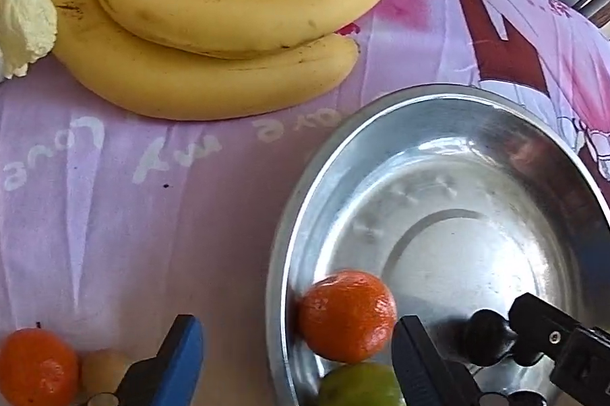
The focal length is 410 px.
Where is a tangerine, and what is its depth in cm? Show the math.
Position in the image: (347, 314)
Opposite edges: (305, 341), (390, 292)
Apparent size = sqrt((390 - 305)**2 + (341 - 292)**2) = 98 px
Physical size ~ 4.0 cm
Distance from the camera = focal length * physical size / apparent size = 410 * 4.0 / 98 = 16.7 cm
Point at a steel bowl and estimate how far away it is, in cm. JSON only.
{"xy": [444, 192], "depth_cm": 22.5}
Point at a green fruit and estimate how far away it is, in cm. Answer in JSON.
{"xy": [362, 404], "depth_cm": 14.9}
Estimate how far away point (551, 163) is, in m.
0.224
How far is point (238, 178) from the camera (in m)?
0.196
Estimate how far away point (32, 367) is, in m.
0.126
